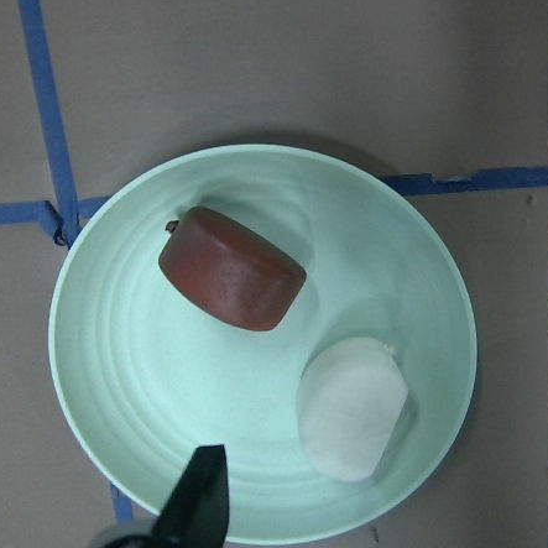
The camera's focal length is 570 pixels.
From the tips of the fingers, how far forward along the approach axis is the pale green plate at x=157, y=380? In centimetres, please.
12.8 cm
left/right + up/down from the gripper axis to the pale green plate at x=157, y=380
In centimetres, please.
Left: 11.2 cm; down: 2.1 cm
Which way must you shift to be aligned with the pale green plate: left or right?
Left
